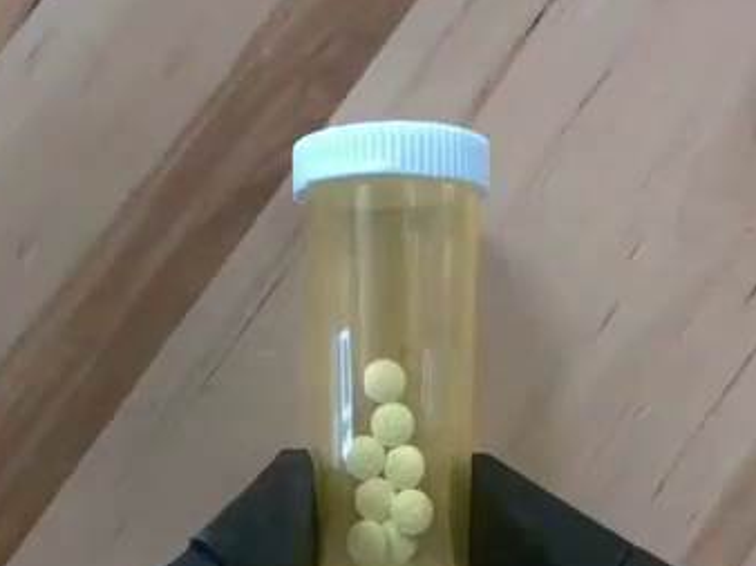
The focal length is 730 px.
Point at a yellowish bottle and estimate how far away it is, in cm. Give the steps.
Location: (390, 177)
Opposite edges: (309, 373), (473, 373)
Size in the image = 473 - 309 = 164 px
True size ≈ 2.2 cm
Depth = focal length · true size / size in the image = 730 · 2.2 / 164 = 9.8 cm
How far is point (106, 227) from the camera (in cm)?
10.4
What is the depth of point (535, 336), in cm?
11.2
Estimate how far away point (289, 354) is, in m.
0.11
